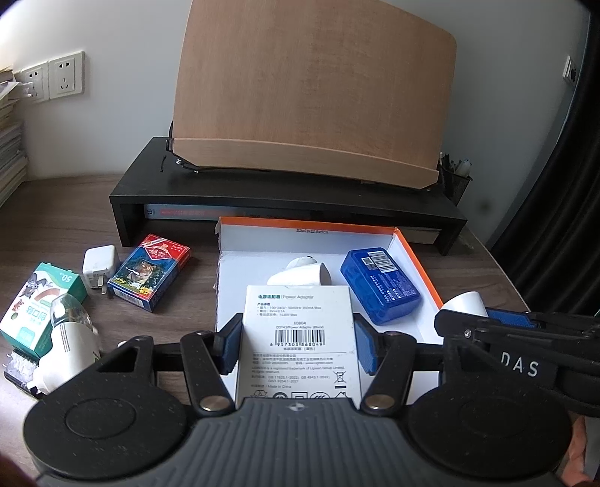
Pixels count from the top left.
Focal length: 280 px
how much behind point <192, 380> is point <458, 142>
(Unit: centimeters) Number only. 44.8
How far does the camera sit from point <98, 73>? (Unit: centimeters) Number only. 31.0
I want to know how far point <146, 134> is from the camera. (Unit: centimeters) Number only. 41.1
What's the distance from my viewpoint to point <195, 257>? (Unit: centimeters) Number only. 32.0
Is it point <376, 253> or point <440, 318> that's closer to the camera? point <440, 318>
